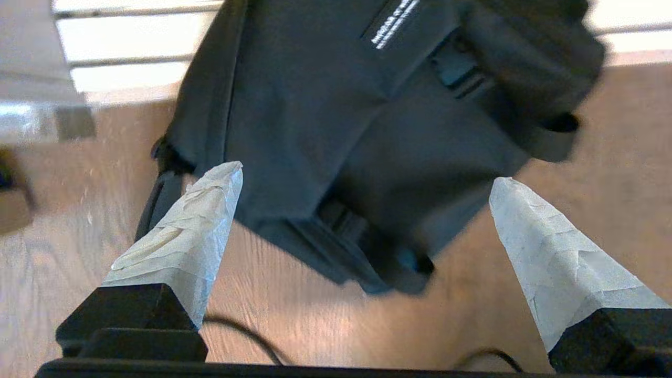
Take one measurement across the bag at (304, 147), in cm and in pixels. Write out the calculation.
Real span: about 37.0 cm
Edge pixels: (155, 147), (570, 147)
Span in the image = 570 - 155 = 415 px
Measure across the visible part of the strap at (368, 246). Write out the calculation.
Real span: about 12.3 cm
Edge pixels: (317, 215), (427, 282)
Span in the image = sqrt((427 - 317)^2 + (282 - 215)^2) = 129 px
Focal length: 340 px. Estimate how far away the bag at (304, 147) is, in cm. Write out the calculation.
Depth = focal length * real span / span in the image = 340 * 37.0 / 415 = 30.3 cm
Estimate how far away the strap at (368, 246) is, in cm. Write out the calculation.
Depth = focal length * real span / span in the image = 340 * 12.3 / 129 = 32.4 cm
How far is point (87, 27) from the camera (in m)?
0.302
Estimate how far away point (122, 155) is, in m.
0.388
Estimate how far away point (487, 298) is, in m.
0.478
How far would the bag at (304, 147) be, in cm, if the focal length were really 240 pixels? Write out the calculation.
Depth = focal length * real span / span in the image = 240 * 37.0 / 415 = 21.4 cm
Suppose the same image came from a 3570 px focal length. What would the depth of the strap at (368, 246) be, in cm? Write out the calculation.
Depth = focal length * real span / span in the image = 3570 * 12.3 / 129 = 340.4 cm
